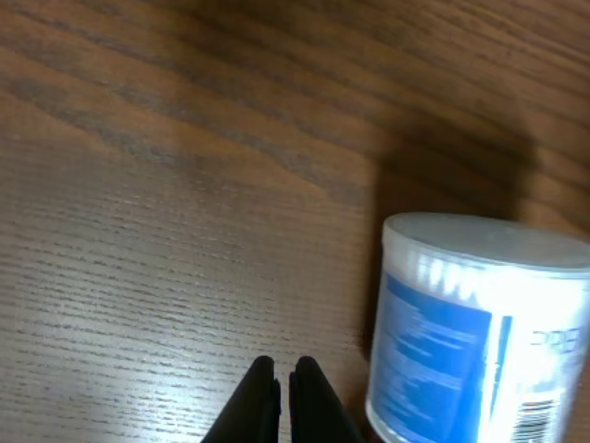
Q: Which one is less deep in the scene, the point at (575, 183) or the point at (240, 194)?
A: point at (240, 194)
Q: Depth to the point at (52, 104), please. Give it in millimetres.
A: 164
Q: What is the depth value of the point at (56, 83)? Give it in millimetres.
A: 163
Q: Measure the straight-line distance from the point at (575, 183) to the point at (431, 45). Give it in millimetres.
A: 104
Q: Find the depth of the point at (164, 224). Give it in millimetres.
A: 183
